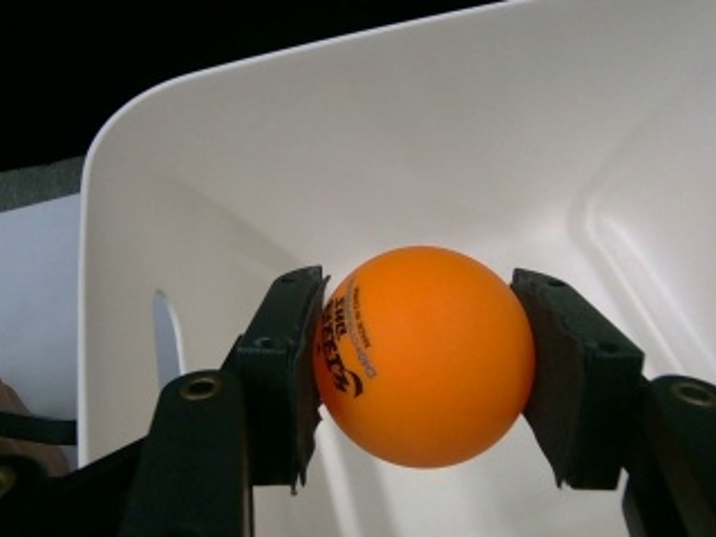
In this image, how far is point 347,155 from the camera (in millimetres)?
209

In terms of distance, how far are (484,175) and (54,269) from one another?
0.848 ft

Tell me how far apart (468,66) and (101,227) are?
142mm

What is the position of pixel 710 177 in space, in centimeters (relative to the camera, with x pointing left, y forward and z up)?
(-16.6, 22.3, 4.3)

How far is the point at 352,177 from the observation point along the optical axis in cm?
22.2

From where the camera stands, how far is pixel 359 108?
19.0cm

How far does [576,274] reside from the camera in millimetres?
278

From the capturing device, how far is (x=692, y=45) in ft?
0.66

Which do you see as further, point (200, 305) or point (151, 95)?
point (200, 305)

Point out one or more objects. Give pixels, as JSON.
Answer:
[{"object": "glossy orange plastic ball", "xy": [421, 354]}]

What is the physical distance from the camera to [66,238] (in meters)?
0.31

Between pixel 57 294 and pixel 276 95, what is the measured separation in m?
0.21

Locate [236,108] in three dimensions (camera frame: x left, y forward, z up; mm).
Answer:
(43, 171, 56)

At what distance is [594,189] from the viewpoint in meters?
0.27

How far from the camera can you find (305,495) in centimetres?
22.9

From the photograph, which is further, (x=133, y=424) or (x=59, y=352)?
(x=59, y=352)

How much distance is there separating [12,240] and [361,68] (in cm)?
26.1

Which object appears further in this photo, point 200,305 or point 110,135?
point 200,305
